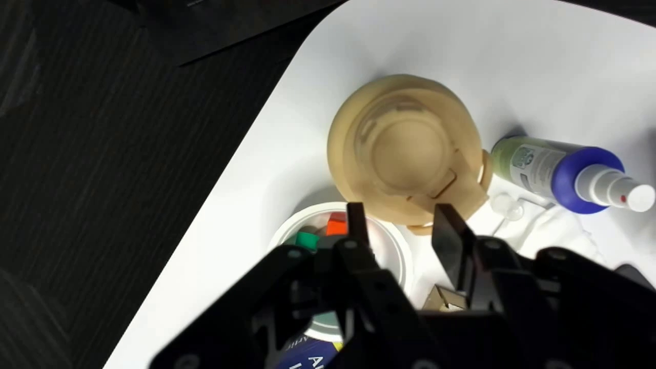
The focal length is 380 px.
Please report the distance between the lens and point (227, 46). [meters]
It's 0.408 meters away.

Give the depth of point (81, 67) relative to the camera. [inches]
Its depth is about 45.2 inches.

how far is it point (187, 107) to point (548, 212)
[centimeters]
Somewhere around 104.7 centimeters.

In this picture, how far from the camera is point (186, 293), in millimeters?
I'd estimate 469 millimeters.

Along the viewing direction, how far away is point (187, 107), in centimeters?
It's roughly 116.1 centimeters from the lens.

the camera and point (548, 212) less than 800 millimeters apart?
Yes

